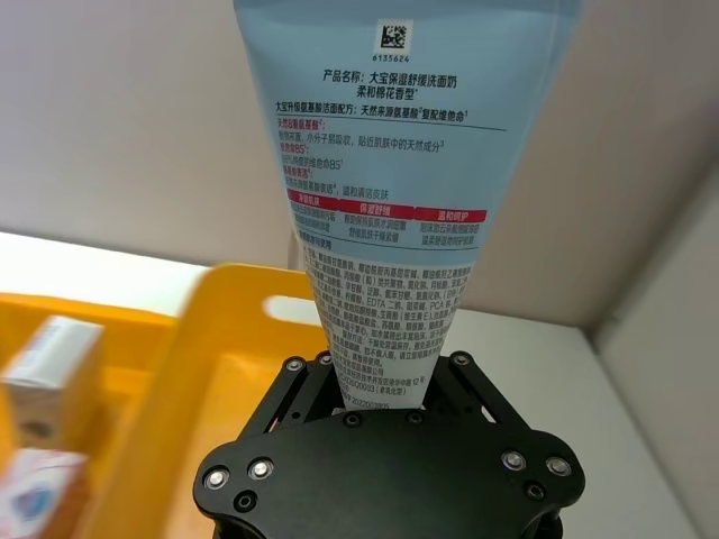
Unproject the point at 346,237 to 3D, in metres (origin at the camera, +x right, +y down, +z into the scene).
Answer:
(-0.003, -0.006, 0.096)

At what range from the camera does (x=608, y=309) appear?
55.2 centimetres

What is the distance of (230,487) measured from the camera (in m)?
0.101

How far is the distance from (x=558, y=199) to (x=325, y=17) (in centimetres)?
44.2

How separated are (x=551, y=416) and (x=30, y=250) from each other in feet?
1.973

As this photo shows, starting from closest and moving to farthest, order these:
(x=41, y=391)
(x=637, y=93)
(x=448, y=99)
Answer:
(x=448, y=99)
(x=41, y=391)
(x=637, y=93)

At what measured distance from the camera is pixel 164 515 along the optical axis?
0.317 m

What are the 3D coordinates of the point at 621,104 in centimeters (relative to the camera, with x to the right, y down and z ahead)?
(23.8, -14.9, 40.0)

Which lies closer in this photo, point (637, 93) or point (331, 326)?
point (331, 326)

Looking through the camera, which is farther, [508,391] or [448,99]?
[508,391]

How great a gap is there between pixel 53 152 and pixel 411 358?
1.667ft

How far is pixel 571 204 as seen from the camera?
18.35 inches

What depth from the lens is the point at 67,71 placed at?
16.13 inches

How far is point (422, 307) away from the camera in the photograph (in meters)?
0.104

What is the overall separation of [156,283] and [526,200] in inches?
16.67

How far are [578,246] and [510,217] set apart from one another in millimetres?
89

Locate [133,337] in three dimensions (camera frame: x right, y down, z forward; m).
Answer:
(-0.200, 0.062, 0.385)

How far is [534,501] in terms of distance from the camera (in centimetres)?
9.6

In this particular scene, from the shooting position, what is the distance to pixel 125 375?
40.0cm

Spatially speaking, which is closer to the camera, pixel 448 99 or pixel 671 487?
pixel 448 99

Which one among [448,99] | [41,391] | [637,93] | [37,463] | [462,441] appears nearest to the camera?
[448,99]

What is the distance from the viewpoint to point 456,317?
554 mm

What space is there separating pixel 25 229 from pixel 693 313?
29.87 inches
